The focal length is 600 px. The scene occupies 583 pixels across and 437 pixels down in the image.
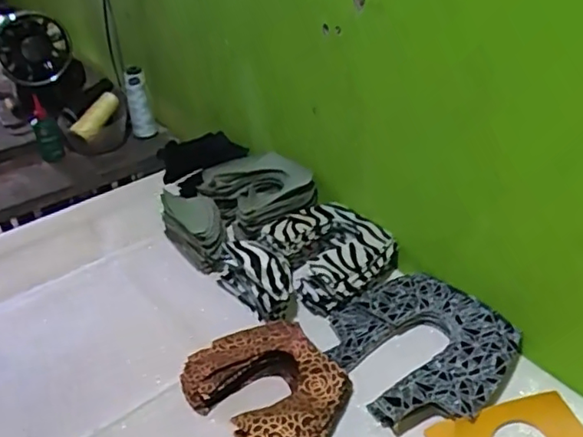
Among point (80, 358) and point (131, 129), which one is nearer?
point (80, 358)

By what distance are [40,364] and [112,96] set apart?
2.017 feet

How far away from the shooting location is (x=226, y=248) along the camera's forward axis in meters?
0.78

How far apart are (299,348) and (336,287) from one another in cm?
10.8

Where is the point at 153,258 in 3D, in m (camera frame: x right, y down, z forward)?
(-0.198, 0.058, 0.869)

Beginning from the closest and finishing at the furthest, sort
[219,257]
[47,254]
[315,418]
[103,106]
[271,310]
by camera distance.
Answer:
[315,418] < [271,310] < [219,257] < [47,254] < [103,106]

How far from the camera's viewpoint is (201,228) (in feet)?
2.65

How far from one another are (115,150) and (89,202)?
0.21 metres

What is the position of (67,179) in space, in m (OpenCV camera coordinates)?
(-0.403, -0.071, 1.088)

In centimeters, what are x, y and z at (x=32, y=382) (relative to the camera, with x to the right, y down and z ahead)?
(-29.9, 18.9, 69.7)

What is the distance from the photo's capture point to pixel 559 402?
601mm

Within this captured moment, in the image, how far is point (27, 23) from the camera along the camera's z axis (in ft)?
3.75

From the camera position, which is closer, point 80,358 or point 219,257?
point 80,358

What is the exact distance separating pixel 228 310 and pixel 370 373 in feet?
0.67

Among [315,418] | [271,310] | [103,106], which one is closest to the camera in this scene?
[315,418]

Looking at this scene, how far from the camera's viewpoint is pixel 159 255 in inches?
34.34

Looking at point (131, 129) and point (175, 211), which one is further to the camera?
point (131, 129)

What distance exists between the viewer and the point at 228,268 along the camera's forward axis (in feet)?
2.59

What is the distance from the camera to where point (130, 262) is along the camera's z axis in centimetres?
86.9

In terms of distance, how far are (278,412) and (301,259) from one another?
0.26 m

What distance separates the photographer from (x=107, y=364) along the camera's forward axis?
71.5 cm

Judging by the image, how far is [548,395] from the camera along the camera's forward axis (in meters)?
0.61

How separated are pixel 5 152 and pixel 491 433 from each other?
3.302ft
